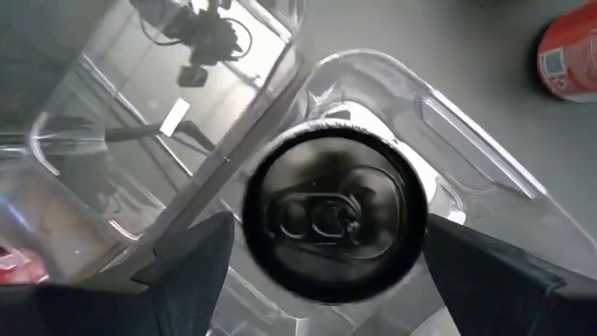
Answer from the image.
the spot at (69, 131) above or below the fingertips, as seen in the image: above
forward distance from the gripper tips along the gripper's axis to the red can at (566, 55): 10.5 centimeters
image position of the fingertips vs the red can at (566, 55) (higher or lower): lower
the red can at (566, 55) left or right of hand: right
